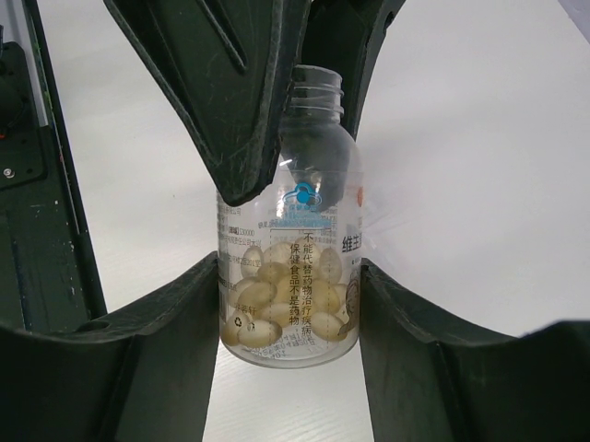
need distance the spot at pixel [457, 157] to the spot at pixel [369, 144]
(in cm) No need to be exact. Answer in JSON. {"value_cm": 11}
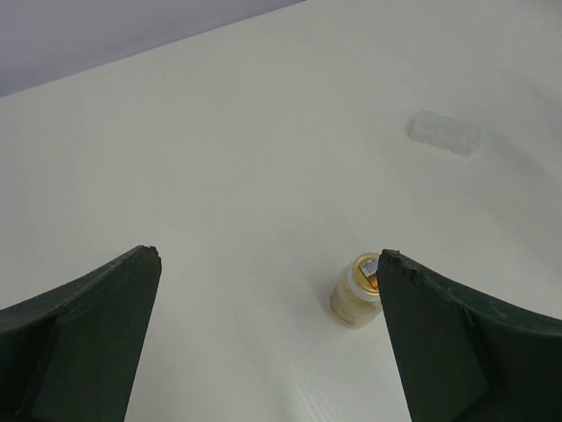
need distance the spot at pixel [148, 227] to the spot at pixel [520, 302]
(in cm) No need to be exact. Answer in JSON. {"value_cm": 42}
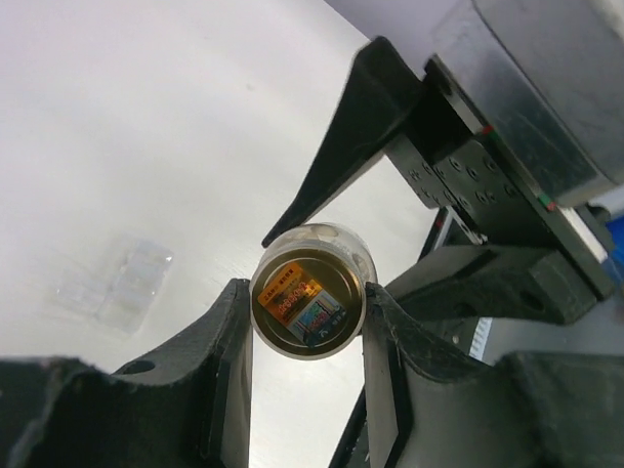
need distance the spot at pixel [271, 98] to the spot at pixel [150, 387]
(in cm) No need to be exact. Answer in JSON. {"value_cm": 56}
